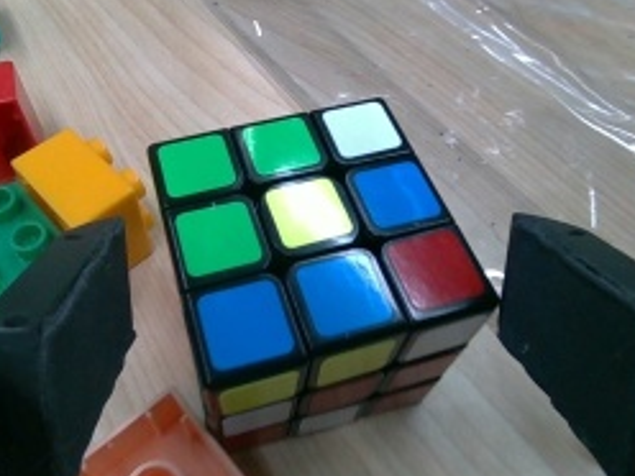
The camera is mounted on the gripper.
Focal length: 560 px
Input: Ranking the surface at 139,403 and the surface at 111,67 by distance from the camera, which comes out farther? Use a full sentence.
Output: Of the surface at 139,403 and the surface at 111,67, the more distant from the viewpoint is the surface at 111,67.
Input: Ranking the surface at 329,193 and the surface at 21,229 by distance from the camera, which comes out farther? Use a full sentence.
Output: Of the surface at 329,193 and the surface at 21,229, the more distant from the viewpoint is the surface at 21,229.
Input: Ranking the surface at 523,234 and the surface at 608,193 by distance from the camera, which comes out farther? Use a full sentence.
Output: Of the surface at 523,234 and the surface at 608,193, the more distant from the viewpoint is the surface at 608,193.
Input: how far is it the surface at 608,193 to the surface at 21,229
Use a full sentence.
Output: The direct distance between the surface at 608,193 and the surface at 21,229 works out to 183 mm.
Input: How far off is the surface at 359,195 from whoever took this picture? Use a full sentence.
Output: The surface at 359,195 has a depth from the camera of 114 mm.
